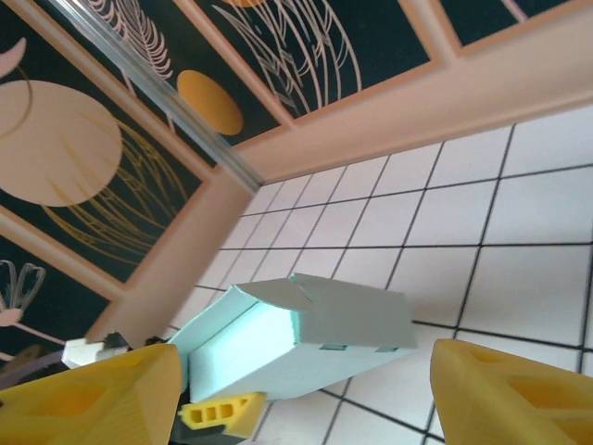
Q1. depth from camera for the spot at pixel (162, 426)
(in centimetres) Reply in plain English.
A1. In camera coordinates, the spot at pixel (162, 426) has a depth of 8.3 cm.

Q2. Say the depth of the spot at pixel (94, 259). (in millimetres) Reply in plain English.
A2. Measured from the camera, the spot at pixel (94, 259) is 766 mm away.

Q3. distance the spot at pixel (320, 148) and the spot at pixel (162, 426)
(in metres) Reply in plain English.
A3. From the spot at pixel (320, 148) to the spot at pixel (162, 426) it is 0.727 m.

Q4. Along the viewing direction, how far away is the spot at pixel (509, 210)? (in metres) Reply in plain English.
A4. The spot at pixel (509, 210) sits 0.402 m from the camera.

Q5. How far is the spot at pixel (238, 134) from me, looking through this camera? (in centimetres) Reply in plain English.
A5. The spot at pixel (238, 134) appears at a camera distance of 88.1 cm.

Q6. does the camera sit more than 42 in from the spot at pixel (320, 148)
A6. no

